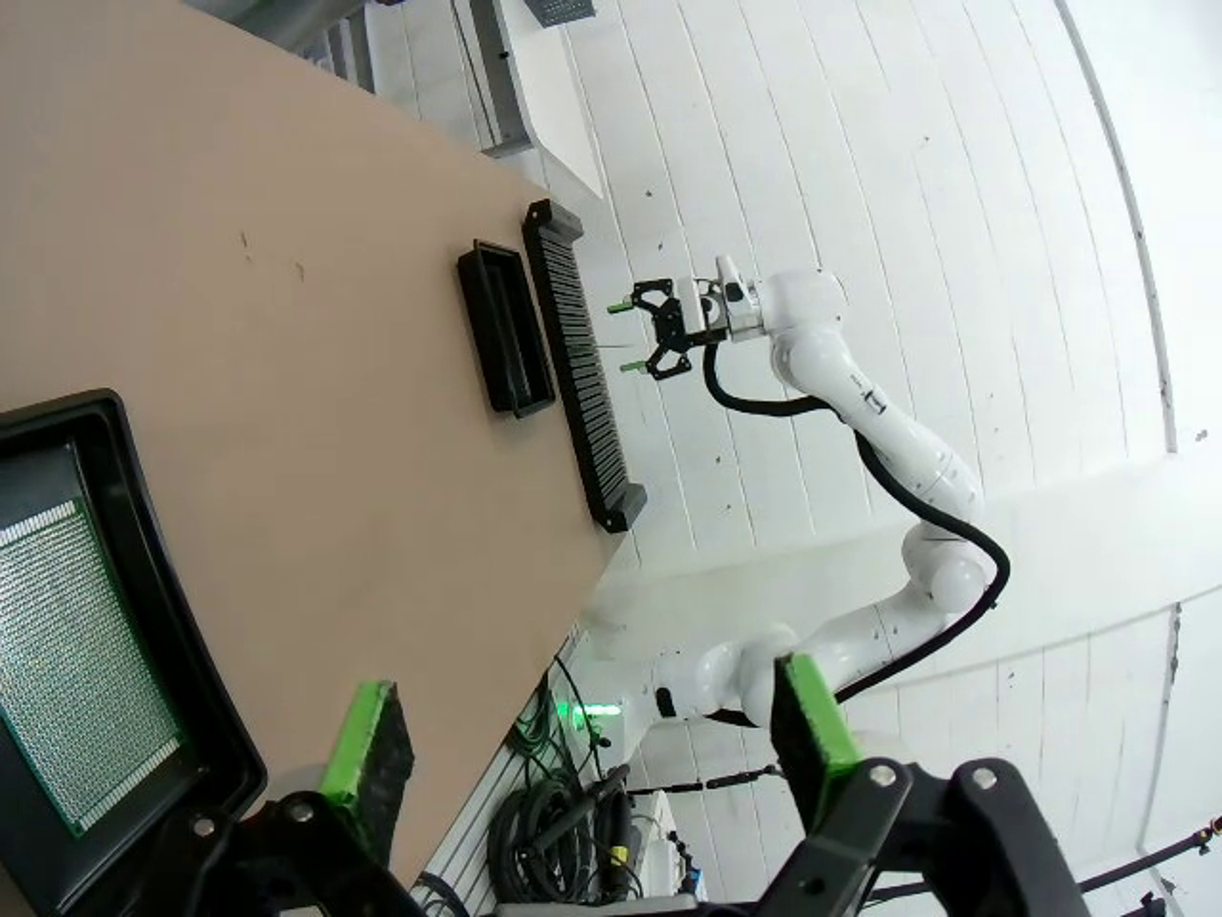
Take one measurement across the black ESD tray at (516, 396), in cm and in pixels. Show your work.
Real size ~ 18.8 cm
Opposite edges: (485, 243), (526, 414)
Apparent size = sqrt((526 - 485)**2 + (414 - 243)**2) = 176 px
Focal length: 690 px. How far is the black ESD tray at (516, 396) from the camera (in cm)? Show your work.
Depth = focal length * real size / apparent size = 690 * 18.8 / 176 = 73.7 cm
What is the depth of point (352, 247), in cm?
48.1
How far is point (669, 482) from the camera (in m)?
2.137
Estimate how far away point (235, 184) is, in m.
0.356
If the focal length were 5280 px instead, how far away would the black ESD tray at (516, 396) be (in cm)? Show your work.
Depth = focal length * real size / apparent size = 5280 * 18.8 / 176 = 564.0 cm
